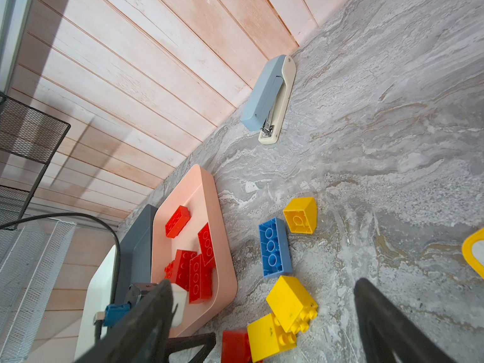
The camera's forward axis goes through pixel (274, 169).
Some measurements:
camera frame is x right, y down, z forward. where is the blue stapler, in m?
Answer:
(0.002, -0.083, 0.344)
